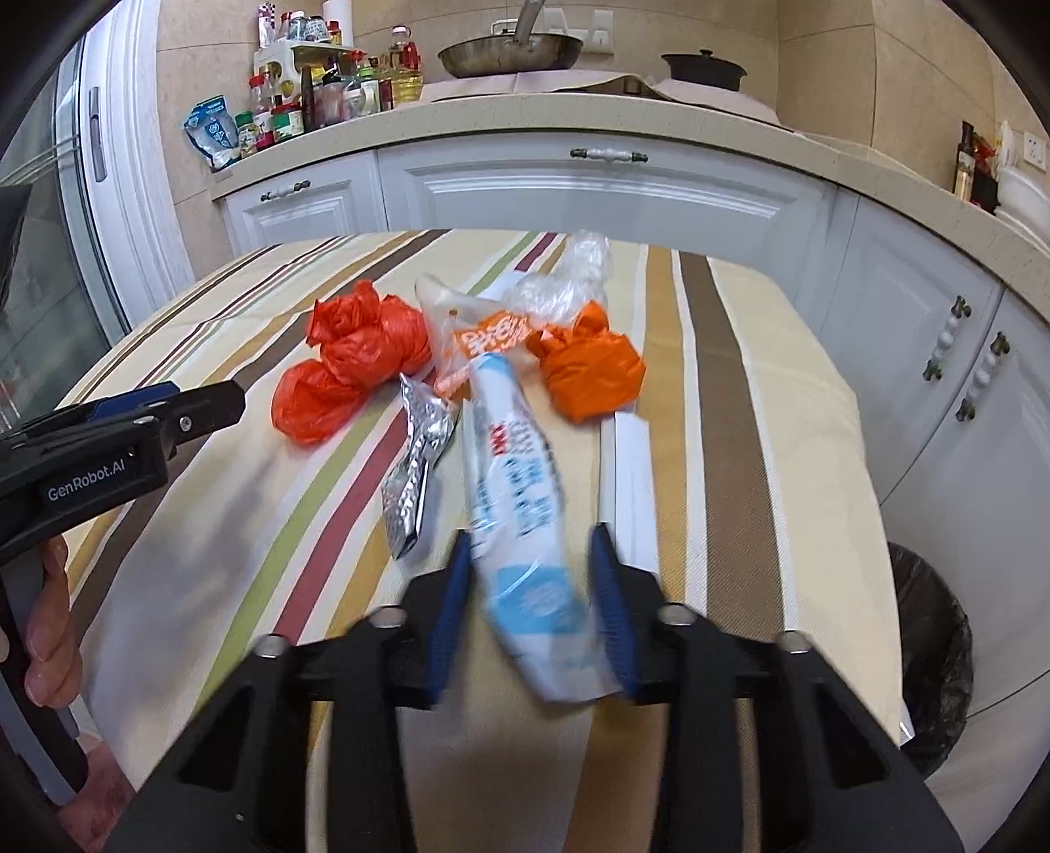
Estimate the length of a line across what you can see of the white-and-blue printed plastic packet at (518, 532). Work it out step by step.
Actual size ≈ 2.6 cm
Edge pixels: (471, 545), (562, 520)
Size in pixels = √((562 - 471)² + (545 - 520)²) = 94 px
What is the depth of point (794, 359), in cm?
21.8
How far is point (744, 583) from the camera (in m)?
0.118
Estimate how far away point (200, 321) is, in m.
0.308
